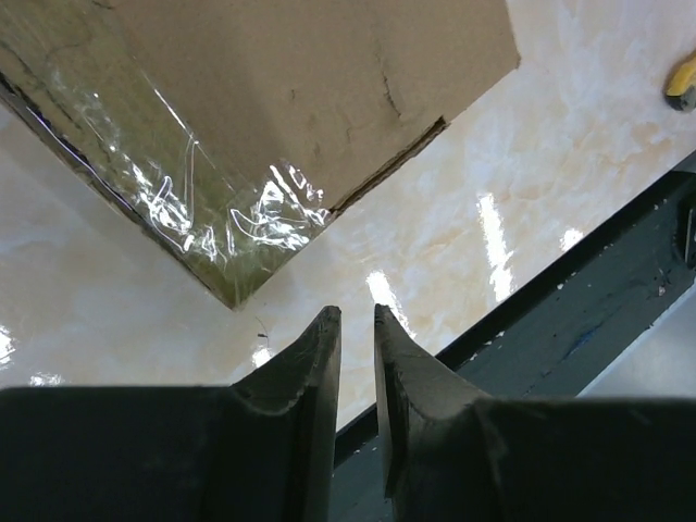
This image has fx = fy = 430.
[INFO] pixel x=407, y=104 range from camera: 13.2 cm.
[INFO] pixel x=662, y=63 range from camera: 24.6 cm.
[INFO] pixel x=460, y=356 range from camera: 24.8 cm.
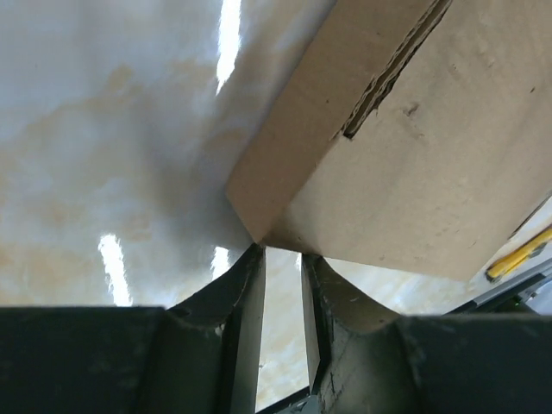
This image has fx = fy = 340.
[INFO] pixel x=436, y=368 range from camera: 3.1 cm.
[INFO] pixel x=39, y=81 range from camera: 7.8 cm.
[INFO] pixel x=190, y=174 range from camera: 11.3 cm.
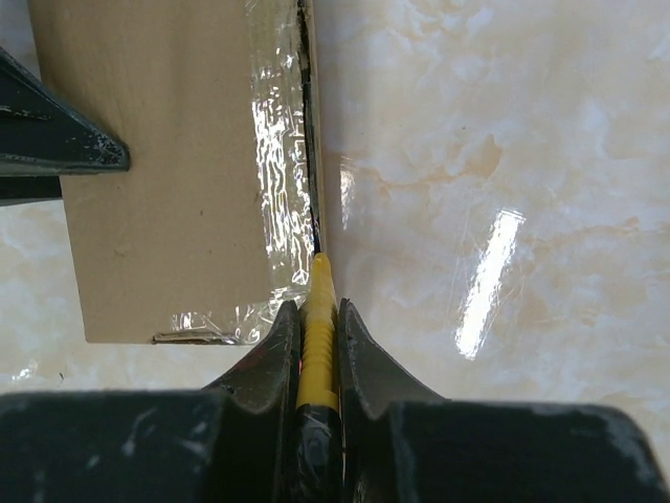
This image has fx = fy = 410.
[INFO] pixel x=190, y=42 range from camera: 18.2 cm.
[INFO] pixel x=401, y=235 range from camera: 21.8 cm.
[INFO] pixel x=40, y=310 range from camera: 25.9 cm.
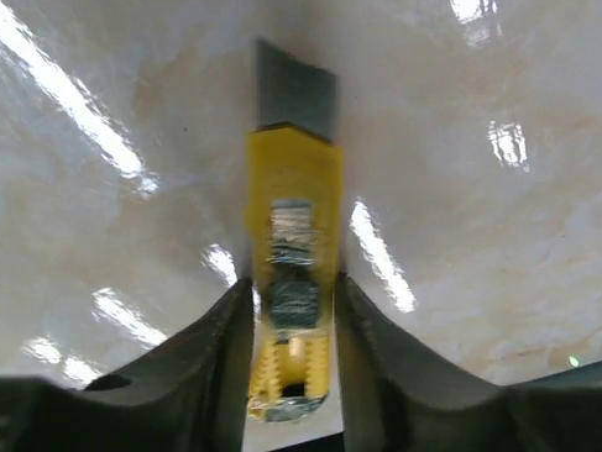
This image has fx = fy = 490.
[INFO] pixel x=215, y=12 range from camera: 9.5 cm.
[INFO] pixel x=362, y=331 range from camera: 9.9 cm.
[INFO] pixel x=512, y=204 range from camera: 13.3 cm.
